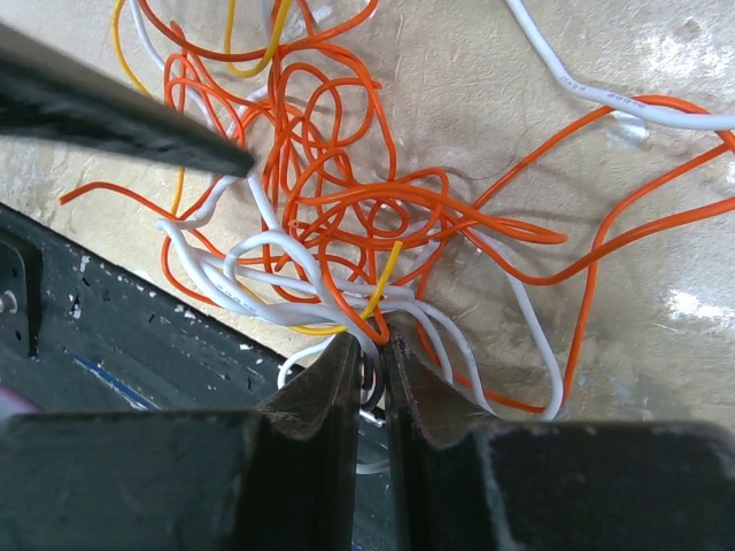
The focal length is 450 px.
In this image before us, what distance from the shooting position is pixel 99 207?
217 millimetres

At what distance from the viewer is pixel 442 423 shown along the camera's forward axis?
0.236ft

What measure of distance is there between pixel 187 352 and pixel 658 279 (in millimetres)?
185

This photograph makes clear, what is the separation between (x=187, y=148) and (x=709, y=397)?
0.431 ft

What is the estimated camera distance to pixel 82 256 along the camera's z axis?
230 millimetres

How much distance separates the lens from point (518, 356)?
0.13 m

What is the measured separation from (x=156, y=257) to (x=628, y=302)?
0.618ft

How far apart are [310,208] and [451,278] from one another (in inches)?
2.12

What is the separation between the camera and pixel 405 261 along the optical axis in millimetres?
140

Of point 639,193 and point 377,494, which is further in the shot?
point 377,494

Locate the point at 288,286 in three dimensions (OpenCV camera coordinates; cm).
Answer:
(-2.5, 0.1, 12.9)

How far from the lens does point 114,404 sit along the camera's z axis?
24.0cm

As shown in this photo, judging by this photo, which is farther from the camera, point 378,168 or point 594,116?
point 378,168

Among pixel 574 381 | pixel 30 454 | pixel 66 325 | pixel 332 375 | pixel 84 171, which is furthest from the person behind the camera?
pixel 66 325

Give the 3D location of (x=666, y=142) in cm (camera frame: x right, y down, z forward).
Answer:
(6.8, -3.3, 10.5)

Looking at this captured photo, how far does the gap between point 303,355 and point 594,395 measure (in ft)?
0.32

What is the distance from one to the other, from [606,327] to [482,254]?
1.52 inches

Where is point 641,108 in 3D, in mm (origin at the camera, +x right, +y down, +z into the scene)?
(61, -40, 103)

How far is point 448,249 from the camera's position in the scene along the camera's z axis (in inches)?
5.40

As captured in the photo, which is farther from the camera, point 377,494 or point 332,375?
point 377,494

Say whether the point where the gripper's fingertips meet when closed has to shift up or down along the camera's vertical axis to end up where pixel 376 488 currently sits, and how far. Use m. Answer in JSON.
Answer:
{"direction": "down", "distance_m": 0.059}

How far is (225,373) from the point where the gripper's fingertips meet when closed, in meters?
0.08

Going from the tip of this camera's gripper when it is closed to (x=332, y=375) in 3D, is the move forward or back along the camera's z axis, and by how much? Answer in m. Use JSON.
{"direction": "back", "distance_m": 0.050}

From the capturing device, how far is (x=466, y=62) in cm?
12.2

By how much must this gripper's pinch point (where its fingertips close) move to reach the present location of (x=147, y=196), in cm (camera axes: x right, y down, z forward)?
(-10.0, -5.6, 4.9)

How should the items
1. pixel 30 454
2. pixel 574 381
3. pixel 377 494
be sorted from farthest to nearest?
1. pixel 377 494
2. pixel 574 381
3. pixel 30 454

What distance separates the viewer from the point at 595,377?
0.409 ft
